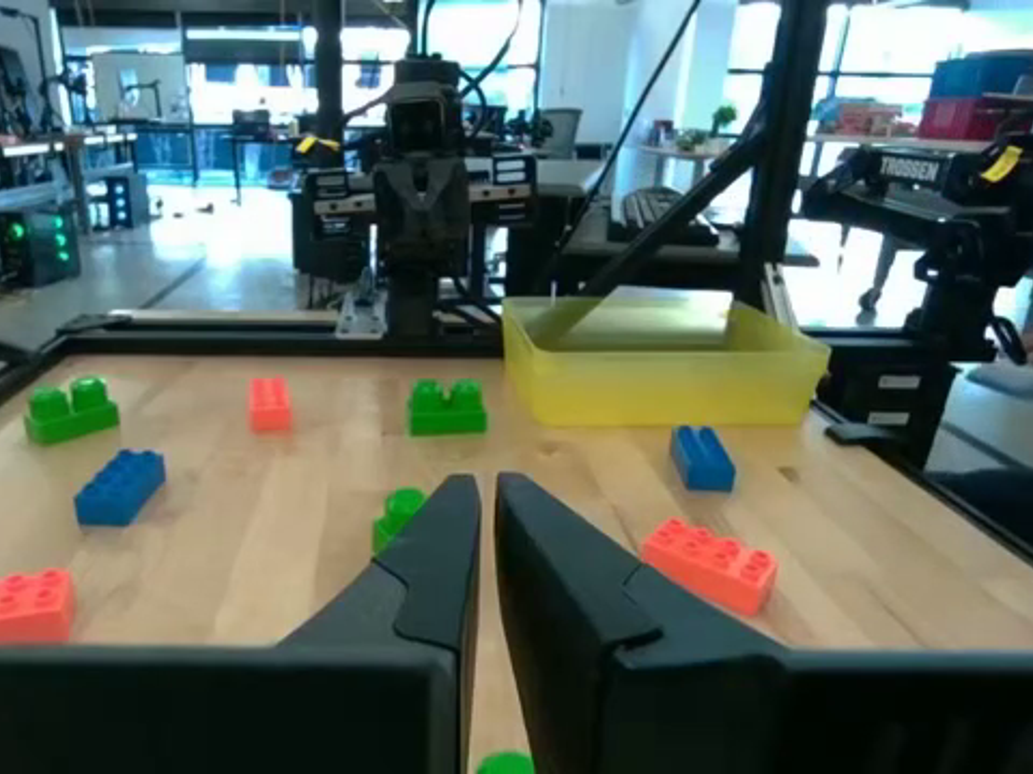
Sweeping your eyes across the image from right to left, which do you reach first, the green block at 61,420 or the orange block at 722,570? the orange block
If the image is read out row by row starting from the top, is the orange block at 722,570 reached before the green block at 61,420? no
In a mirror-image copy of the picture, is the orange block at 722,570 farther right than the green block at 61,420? no
